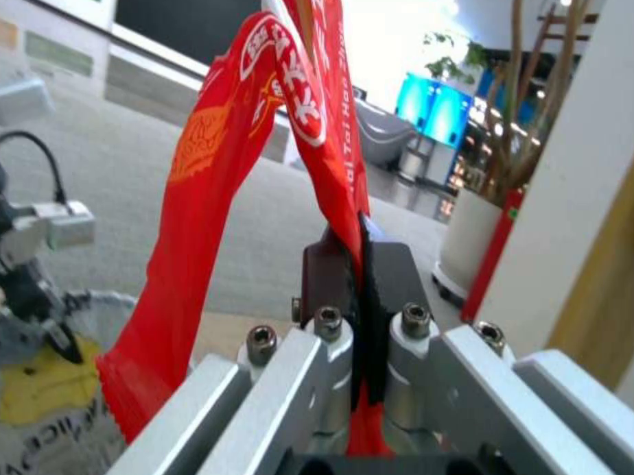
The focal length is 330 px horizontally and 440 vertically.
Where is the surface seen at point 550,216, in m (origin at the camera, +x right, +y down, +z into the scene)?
(0.982, -0.068, 1.387)

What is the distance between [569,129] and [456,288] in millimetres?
839

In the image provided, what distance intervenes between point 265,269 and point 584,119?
1385 millimetres

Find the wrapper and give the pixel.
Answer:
[265,129]

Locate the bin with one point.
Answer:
[31, 402]

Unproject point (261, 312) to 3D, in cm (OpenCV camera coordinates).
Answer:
(-19.5, 19.8, 117.7)

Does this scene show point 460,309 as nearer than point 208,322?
No

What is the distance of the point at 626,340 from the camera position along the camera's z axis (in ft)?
2.799

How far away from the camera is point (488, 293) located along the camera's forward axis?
1567mm

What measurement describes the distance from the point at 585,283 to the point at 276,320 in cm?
86.3

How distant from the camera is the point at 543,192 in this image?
1.425 meters

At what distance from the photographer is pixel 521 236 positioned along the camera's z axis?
1480 mm

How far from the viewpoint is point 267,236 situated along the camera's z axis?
172.8 cm

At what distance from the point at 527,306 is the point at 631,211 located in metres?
0.843

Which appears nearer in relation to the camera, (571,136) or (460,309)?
(571,136)

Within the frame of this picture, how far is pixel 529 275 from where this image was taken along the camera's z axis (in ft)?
4.675

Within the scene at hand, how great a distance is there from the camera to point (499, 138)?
197.5cm

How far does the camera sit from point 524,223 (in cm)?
147.5
